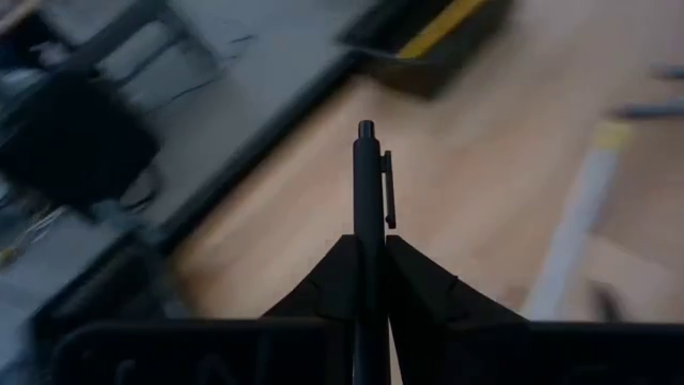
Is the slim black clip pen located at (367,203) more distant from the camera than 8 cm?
Yep
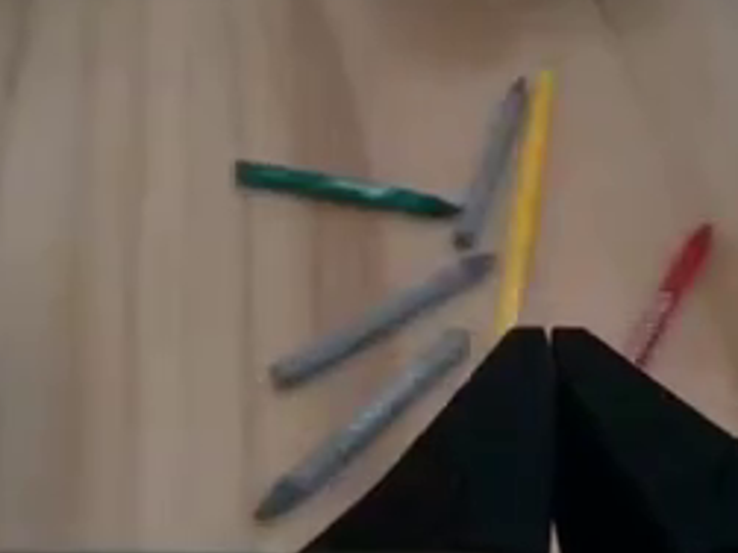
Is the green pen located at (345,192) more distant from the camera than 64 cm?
Nope
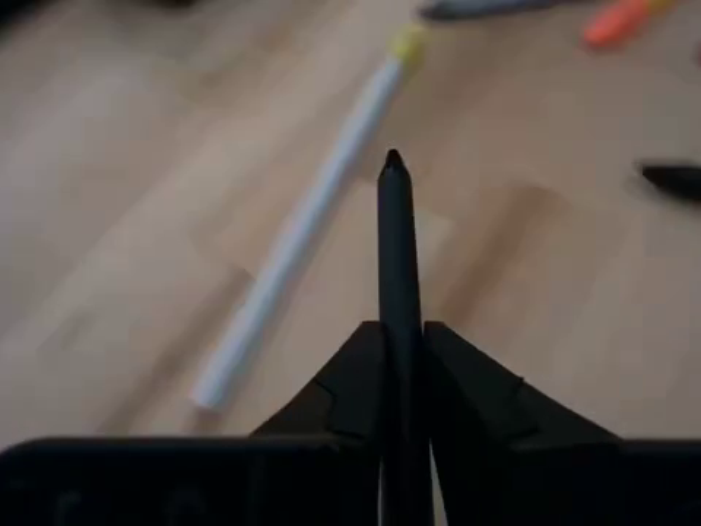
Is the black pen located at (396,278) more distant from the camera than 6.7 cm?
Yep
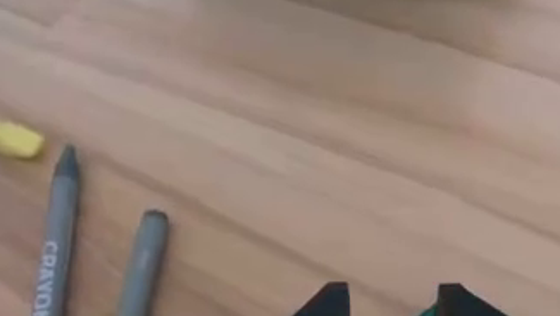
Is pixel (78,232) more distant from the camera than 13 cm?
Yep
